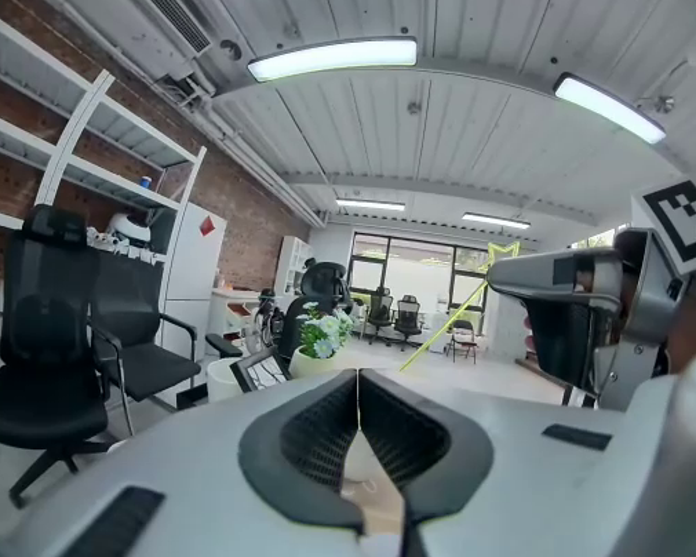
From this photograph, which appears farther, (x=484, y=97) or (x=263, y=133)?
(x=263, y=133)

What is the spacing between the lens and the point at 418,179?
2.924m

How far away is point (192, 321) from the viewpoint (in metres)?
1.678

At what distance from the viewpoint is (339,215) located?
4.890 meters

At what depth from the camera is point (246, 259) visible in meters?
3.112

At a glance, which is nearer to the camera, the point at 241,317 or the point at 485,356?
the point at 241,317

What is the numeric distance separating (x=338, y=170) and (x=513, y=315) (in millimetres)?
4599

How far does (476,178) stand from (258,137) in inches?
124.46

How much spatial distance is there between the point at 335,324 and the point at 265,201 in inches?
139.51

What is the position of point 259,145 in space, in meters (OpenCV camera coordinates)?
(-1.319, -1.956, 2.618)

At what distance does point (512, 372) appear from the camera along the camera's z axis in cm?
295.4

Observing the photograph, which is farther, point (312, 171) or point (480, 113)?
point (312, 171)

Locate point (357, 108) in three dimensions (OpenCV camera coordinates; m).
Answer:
(0.090, -1.780, 1.789)

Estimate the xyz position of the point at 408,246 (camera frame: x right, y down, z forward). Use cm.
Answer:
(140.4, -74.9, 464.9)

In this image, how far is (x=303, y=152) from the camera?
272.1 centimetres

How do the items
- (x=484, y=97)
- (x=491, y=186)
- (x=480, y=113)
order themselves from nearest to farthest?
(x=484, y=97) < (x=480, y=113) < (x=491, y=186)

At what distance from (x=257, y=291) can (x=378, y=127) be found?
10.176 feet

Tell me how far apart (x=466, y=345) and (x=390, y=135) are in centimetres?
392.3

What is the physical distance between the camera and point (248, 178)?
284.4 cm

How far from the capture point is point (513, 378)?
2676 millimetres

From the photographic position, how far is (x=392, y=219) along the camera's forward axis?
184.54 inches

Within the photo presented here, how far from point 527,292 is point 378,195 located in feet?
12.900

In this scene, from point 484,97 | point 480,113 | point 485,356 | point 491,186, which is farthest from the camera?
point 485,356
